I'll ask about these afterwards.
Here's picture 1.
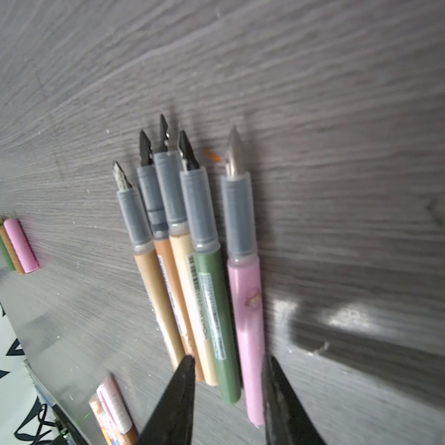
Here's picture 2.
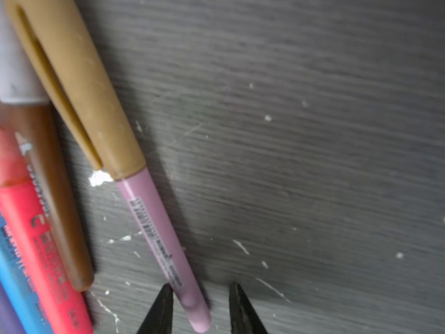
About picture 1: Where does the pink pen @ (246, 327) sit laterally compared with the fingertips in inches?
Maybe 0.3 inches to the right.
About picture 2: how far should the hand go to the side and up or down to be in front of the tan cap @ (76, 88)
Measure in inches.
Translate 1.4 inches to the left and 3.2 inches up.
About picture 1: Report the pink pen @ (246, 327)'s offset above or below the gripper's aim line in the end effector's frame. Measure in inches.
Looks like 0.4 inches up.
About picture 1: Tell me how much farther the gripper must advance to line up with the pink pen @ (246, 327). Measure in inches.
0.4 inches.
